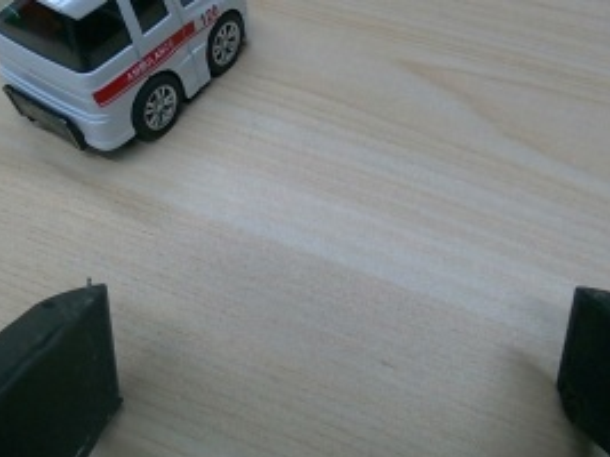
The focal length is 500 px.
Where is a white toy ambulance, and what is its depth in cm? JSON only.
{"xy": [106, 60], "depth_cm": 10.8}
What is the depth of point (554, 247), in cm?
11.4
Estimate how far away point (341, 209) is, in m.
0.119
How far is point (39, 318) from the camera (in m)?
0.070
